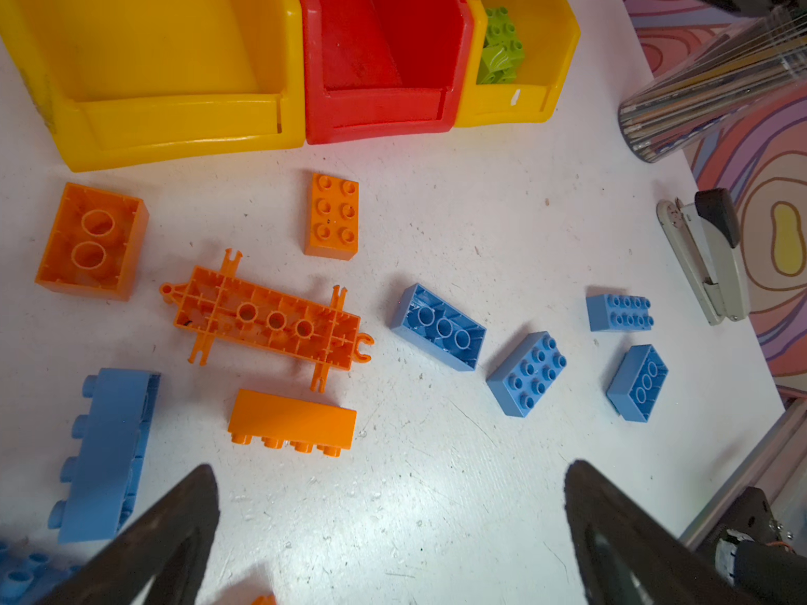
Query: In a top-to-bottom list of what's in the photo, would the orange brick seen at [101, 221] be placed after the shorter blue brick seen at [530, 368]?
Result: no
Query: Which way should the gripper move sideways to bump into the orange brick seen at [101, 221], left or right, from the camera's view?
Result: left
Query: If the robot collected items in top-down order as shown in the photo, which of the orange brick seen at [101, 221] or the shorter blue brick seen at [530, 368] would be collected later?
Result: the shorter blue brick
Query: If arms enter from the left and right edges of the photo and the nearer arm always does the grasp, should the right arm take the shorter blue brick seen at [530, 368]?
Result: yes
Query: If the arm is centered on the orange brick seen at [101, 221] and needs to be centered on the shorter blue brick seen at [530, 368], does it move right or left in the camera view?
Result: right
